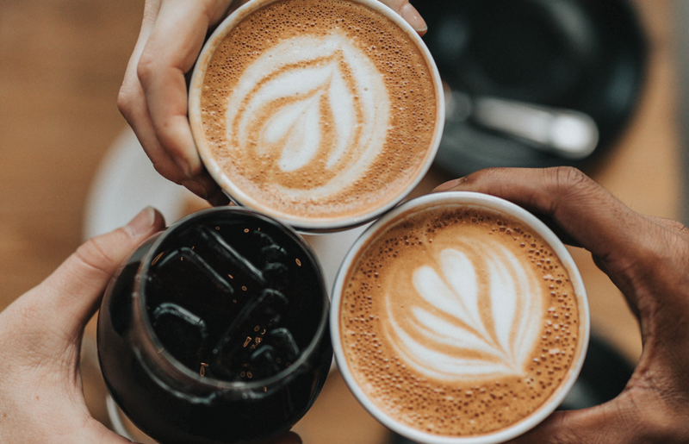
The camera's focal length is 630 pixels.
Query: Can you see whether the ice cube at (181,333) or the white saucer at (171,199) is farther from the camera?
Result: white saucer
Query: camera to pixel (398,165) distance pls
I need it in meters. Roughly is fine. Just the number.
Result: 0.25
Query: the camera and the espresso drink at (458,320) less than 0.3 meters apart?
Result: yes
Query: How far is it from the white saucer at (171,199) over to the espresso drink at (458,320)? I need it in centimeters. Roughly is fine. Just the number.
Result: 16
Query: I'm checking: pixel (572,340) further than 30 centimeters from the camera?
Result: no
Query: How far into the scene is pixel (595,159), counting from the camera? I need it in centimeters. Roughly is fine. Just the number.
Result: 33
